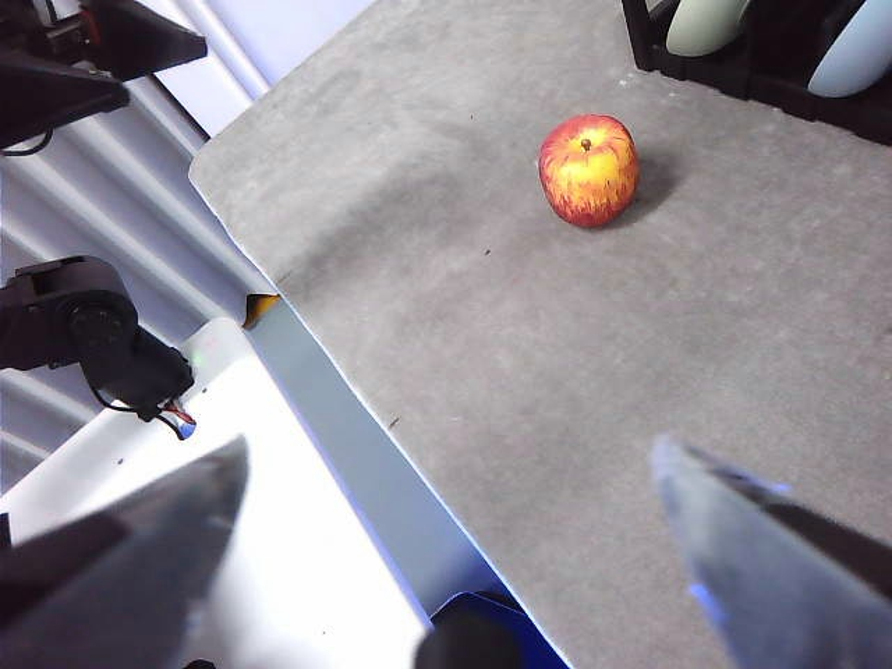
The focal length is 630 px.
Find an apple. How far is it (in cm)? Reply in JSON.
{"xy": [588, 167], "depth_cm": 42.8}
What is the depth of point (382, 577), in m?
0.404
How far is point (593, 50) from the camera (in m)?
0.589
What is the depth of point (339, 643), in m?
0.395
